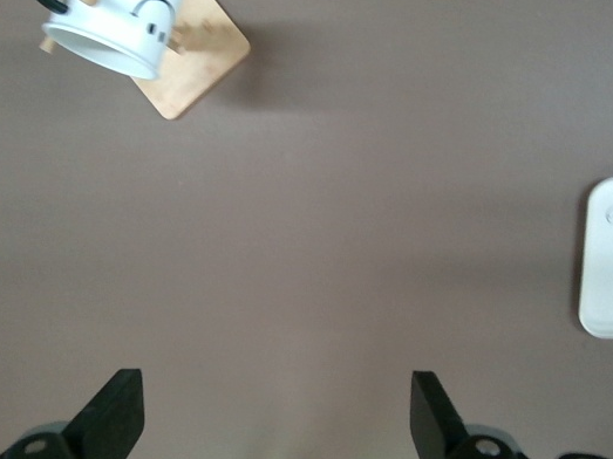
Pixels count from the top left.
<question>From the camera's point of view, which is nearer: point (242, 69) or point (35, 358)?</question>
<answer>Point (242, 69).</answer>
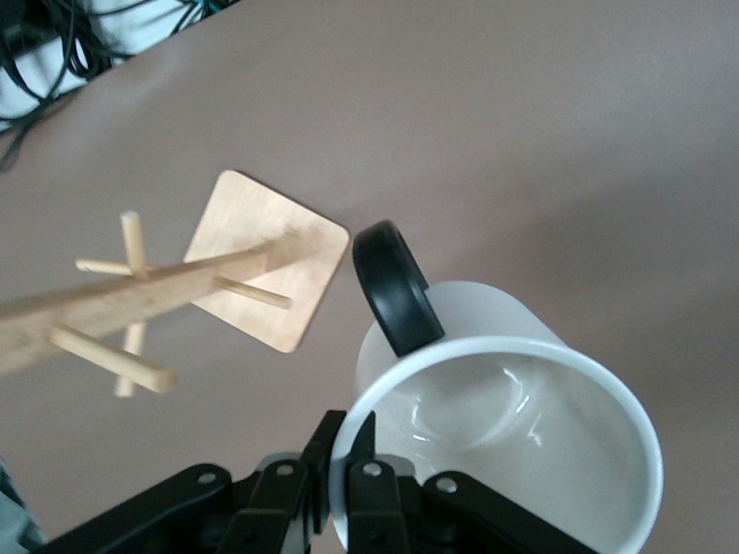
<question>From the camera's point of view, which is nearer: point (57, 146) or point (236, 264)?</question>
<answer>Point (236, 264).</answer>
